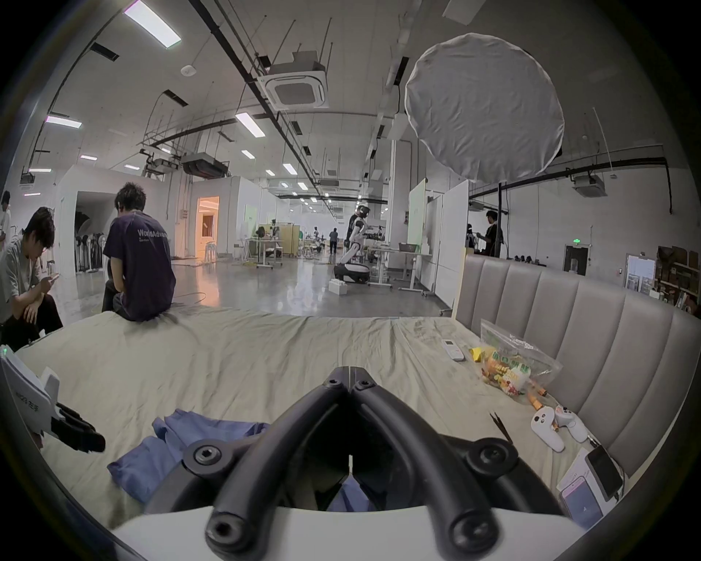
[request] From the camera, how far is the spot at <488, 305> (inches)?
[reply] 28.8 in.
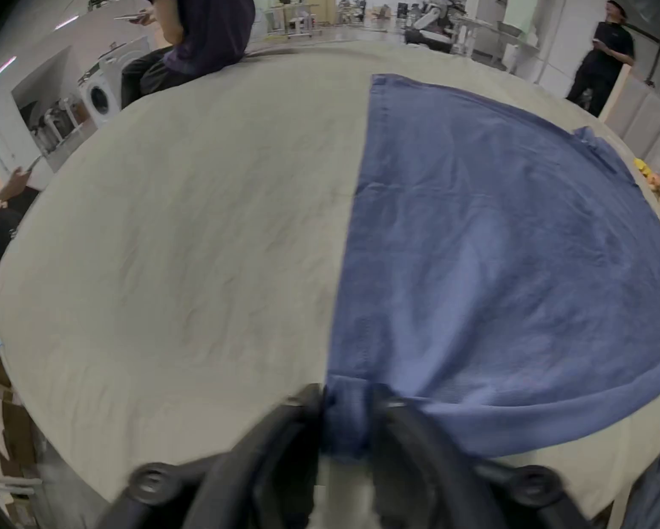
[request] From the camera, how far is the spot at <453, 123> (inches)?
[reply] 9.5 in.
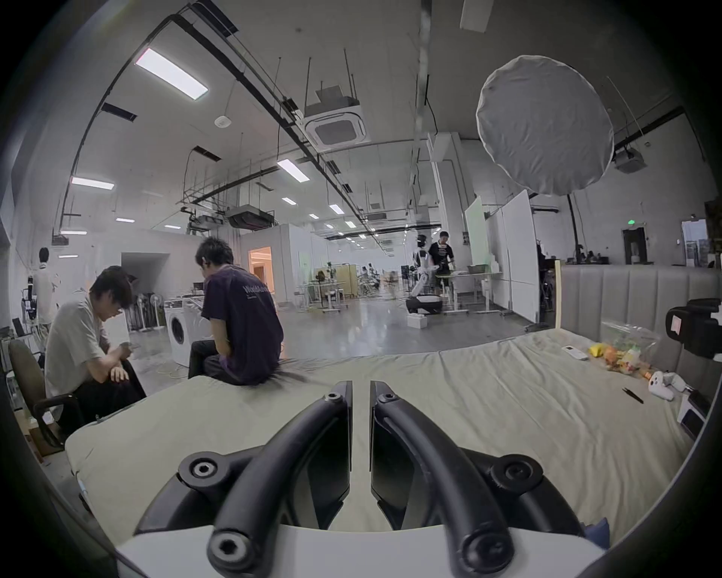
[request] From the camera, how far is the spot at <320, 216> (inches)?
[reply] 304.3 in.
